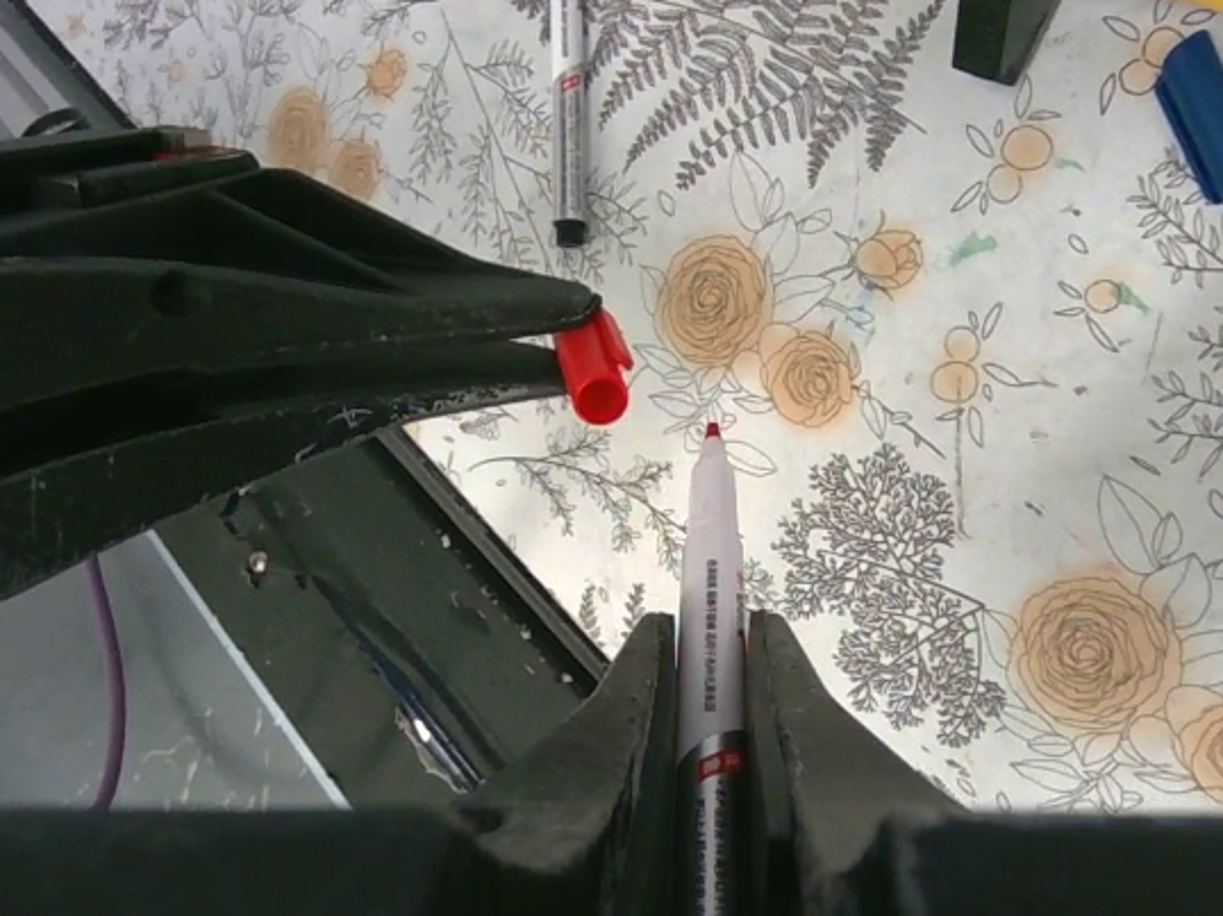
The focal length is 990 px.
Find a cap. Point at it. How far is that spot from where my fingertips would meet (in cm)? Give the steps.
Where the fingertips would meet: at (713, 637), depth ≈ 14.9 cm
Cap: at (594, 371), depth ≈ 19.9 cm
Ahead = object depth − fingertip depth = 19.9 − 14.9 = 5.0 cm
Right of the fingertips ≈ -2.4 cm
Down from the fingertips ≈ -4.7 cm
Total distance = √(ahead² + right² + down²) = √(5.0² + (-2.4)² + (-4.7)²) = 7.3 cm
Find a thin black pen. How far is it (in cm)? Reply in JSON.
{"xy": [567, 96], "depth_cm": 31.3}
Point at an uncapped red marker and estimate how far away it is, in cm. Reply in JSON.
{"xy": [710, 537], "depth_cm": 14.9}
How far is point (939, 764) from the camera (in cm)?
26.7
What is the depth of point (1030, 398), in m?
0.25
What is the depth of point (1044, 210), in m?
0.25
